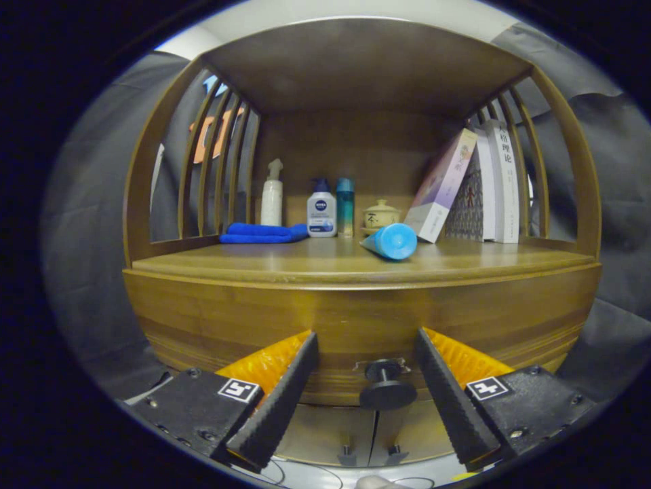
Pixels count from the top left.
What depth would a depth sensor at the camera report for the small lidded jar?

About 15.7 inches.

At what distance from the camera does the white pump bottle at (322, 211) appear?

Maybe 17.7 inches.

Guess how far the point at (438, 101) is from the lens.

The camera is 13.7 inches from the point at (438, 101).

